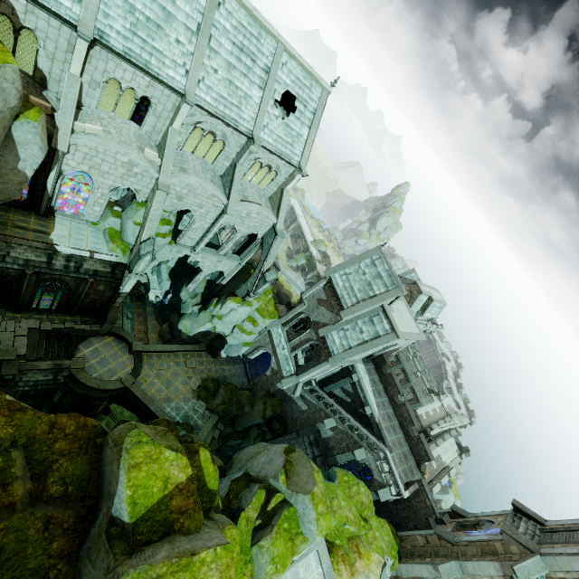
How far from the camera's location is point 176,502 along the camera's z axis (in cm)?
961

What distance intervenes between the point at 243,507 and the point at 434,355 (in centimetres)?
7421

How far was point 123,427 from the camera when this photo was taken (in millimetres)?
10734

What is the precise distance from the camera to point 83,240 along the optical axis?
2178 centimetres

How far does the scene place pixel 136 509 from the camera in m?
8.91

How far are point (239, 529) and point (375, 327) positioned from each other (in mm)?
19278

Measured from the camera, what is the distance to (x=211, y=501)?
37.9ft

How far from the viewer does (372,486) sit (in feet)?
81.6

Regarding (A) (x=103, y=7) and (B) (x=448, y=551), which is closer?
(A) (x=103, y=7)

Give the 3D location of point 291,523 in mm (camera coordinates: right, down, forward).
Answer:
(118, 12243, 15156)

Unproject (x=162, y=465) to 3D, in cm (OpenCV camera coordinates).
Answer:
(-434, 601, 989)

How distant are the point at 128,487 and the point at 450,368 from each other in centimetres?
8323

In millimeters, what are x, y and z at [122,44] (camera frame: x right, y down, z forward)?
(-9856, -14450, 17094)

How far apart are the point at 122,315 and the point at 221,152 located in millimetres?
18666

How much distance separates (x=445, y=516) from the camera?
80.5 feet

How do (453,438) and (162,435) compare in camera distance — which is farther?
(453,438)

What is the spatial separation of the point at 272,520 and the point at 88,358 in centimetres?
2116

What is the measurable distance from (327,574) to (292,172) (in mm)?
30593

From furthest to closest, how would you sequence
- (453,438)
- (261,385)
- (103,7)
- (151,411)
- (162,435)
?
(453,438) → (261,385) → (151,411) → (103,7) → (162,435)

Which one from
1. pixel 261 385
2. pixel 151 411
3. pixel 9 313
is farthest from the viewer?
pixel 261 385

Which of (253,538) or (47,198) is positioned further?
(47,198)

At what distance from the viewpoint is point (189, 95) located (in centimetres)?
1959

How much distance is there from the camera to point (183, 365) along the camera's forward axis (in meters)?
31.6
